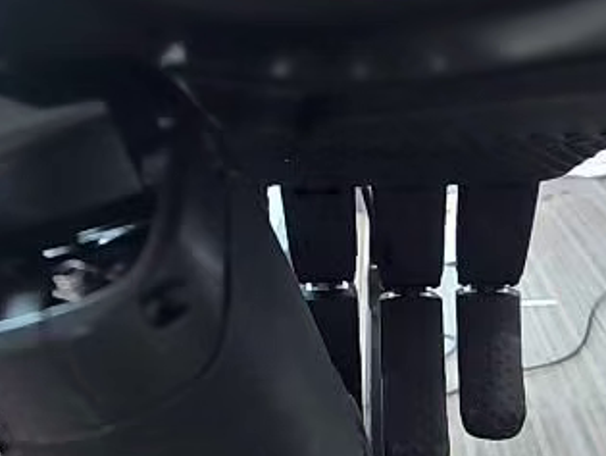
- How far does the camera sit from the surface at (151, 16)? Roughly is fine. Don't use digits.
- Five centimetres
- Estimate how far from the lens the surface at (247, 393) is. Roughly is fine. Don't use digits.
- Six centimetres
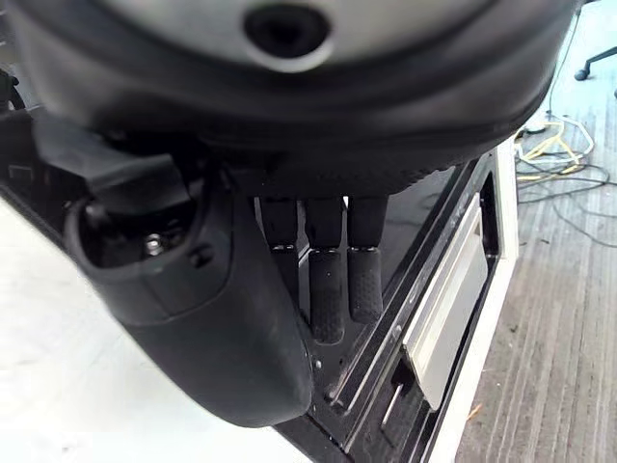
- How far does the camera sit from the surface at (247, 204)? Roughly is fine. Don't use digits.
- Six centimetres
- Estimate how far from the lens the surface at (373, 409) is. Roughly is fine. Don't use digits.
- Twenty-five centimetres
